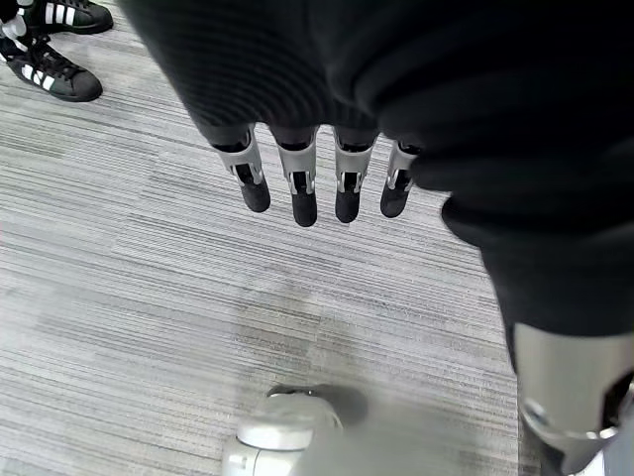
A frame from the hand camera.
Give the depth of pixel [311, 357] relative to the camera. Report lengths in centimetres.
~54.5cm

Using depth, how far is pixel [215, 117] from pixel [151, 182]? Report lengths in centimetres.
~64.6cm

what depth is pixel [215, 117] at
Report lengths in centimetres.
~8.9cm

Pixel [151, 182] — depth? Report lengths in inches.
~25.1in

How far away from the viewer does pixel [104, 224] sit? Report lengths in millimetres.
~609mm

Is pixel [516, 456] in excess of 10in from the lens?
yes

